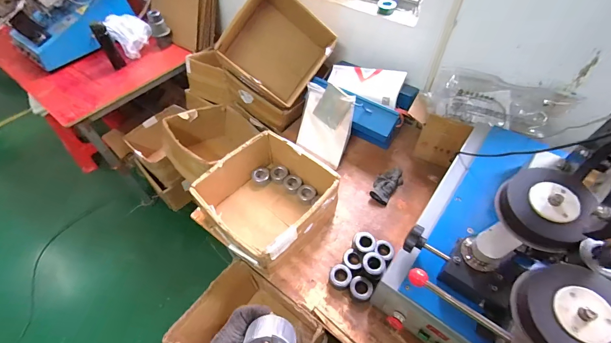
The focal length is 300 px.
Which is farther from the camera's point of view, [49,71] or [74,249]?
[74,249]

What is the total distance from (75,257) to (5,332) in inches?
15.56

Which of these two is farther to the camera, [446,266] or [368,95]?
[368,95]

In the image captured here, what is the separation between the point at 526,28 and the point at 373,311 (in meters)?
0.881

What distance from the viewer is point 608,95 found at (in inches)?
28.33

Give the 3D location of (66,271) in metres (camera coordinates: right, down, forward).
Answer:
(-1.242, 0.520, 1.536)

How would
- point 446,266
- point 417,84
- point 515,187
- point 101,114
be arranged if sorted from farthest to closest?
point 101,114
point 417,84
point 446,266
point 515,187

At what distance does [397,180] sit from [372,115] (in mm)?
244

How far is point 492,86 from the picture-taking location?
89.1cm

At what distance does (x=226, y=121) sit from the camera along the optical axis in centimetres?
139.6

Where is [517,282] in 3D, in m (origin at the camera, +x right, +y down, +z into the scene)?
(0.330, 0.172, 0.459)

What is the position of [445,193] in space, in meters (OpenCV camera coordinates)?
(0.358, 0.056, 0.754)

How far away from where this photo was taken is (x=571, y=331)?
391 millimetres

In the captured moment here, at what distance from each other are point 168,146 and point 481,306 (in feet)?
4.138

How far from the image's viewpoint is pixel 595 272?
43.0 centimetres

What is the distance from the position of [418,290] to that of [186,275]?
1236 millimetres

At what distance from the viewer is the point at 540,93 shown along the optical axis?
846 mm

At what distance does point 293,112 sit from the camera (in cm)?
113.5

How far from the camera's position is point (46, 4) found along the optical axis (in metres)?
1.388

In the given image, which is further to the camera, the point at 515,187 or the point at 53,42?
the point at 53,42

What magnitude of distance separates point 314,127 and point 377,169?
290mm

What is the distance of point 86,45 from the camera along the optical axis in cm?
152.1

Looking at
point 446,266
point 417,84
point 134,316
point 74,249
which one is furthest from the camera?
point 74,249
